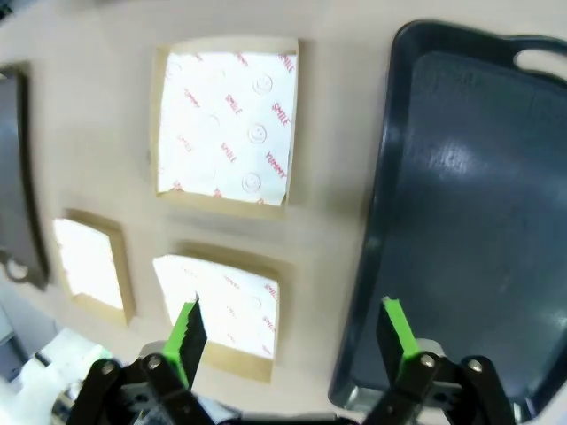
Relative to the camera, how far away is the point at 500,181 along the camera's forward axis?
0.220 m

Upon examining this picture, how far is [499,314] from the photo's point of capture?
256mm

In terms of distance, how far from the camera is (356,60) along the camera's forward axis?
22.9 centimetres

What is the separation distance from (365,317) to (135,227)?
0.273m

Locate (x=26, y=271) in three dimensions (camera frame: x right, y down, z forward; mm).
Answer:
(-506, 100, 479)

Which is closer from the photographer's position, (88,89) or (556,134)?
(556,134)

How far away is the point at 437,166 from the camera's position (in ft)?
0.765

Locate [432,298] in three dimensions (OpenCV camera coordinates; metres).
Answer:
(0.138, 0.073, 0.271)

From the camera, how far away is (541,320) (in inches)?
9.59

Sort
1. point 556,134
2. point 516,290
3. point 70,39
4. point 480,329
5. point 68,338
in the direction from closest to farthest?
point 556,134, point 516,290, point 480,329, point 70,39, point 68,338

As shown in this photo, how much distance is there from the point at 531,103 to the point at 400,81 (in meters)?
0.114

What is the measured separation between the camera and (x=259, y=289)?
0.328 meters

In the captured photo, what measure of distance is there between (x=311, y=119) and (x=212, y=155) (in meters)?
0.099

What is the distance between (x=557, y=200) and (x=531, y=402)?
0.885 feet

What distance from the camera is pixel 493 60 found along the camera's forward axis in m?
0.188

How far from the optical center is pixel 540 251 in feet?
0.738

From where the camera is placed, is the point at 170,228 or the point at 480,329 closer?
the point at 480,329

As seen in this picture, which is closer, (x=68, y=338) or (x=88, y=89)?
(x=88, y=89)

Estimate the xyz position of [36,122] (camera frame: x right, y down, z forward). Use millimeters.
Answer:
(-361, -143, 353)

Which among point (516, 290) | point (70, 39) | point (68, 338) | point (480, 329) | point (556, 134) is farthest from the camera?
point (68, 338)

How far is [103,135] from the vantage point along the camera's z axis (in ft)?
1.055

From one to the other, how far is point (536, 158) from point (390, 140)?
0.430 ft

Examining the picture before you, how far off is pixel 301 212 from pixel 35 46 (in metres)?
0.450
